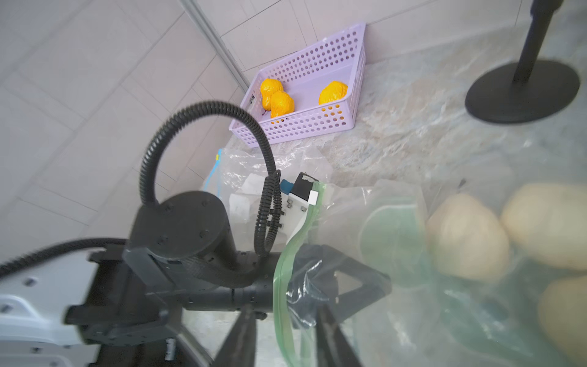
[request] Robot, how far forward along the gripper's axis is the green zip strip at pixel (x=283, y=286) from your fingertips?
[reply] About 2.5 in.
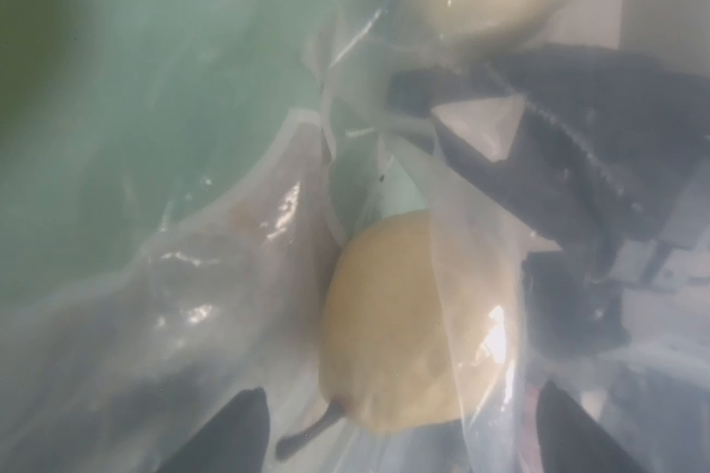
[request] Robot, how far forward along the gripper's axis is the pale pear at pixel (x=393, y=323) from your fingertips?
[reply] About 0.7 in.
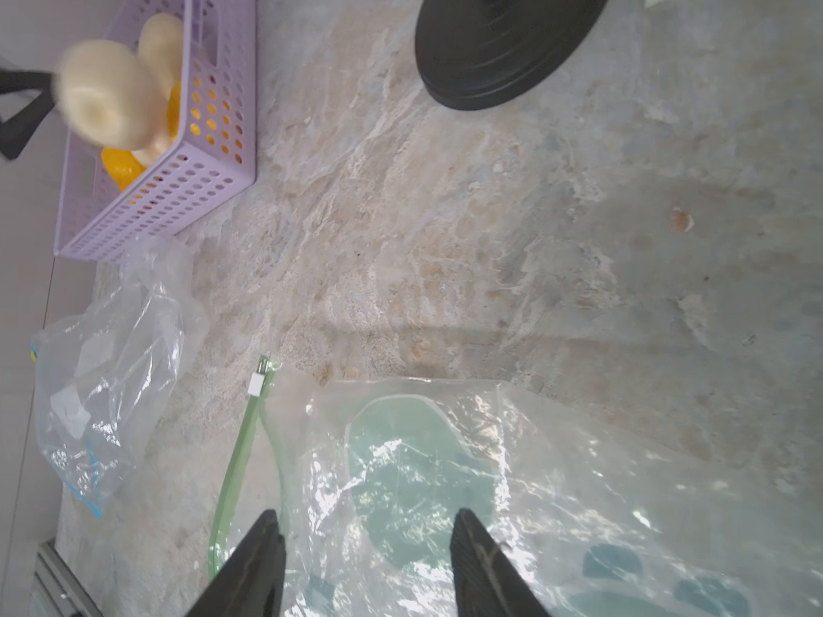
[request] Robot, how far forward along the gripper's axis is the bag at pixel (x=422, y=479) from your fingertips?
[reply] About 3.6 in.
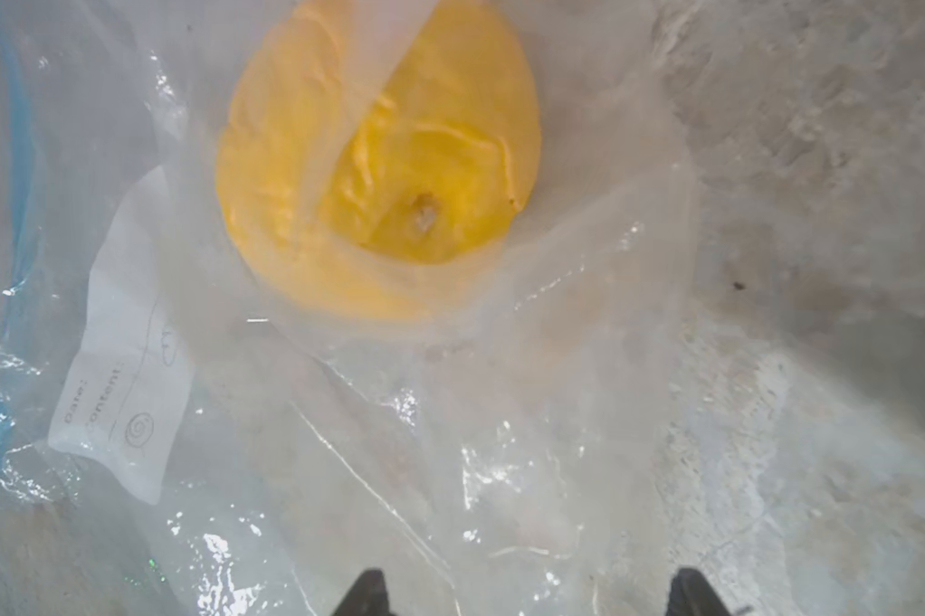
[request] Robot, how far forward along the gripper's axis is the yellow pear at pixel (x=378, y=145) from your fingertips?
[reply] About 2.7 in.
